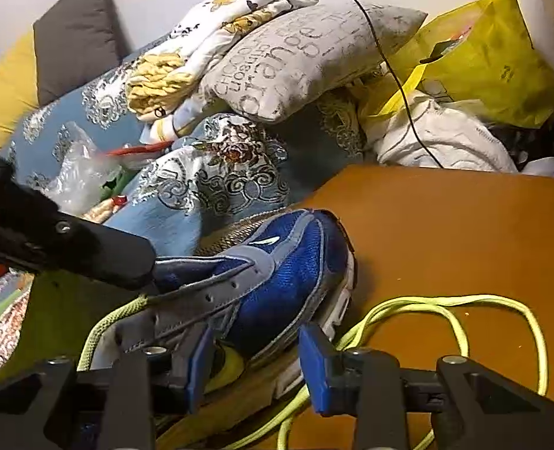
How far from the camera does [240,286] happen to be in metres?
0.23

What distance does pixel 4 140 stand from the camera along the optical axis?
49.60 inches

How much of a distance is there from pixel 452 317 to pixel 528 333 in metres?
0.05

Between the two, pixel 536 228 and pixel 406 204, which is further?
pixel 406 204

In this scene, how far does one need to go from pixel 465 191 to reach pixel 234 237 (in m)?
0.30

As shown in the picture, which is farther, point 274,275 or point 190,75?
point 190,75

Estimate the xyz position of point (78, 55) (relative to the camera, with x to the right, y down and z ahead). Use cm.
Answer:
(-55.6, -48.1, 108.2)

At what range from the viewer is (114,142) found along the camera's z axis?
928 mm

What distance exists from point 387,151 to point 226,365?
24.21 inches

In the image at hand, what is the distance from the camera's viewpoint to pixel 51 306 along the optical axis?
0.644ft

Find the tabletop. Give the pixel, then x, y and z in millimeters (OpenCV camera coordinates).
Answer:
(543, 234), at (187, 6, 266)

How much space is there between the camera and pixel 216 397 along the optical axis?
0.673 feet

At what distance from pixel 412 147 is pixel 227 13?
0.40 m

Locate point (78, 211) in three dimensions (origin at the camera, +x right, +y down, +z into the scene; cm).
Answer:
(-26.6, -1.9, 54.7)

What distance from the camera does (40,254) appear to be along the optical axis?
16.3 cm

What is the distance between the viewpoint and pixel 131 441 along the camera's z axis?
59mm

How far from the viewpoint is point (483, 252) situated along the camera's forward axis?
281 mm

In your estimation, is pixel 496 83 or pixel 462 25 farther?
pixel 462 25
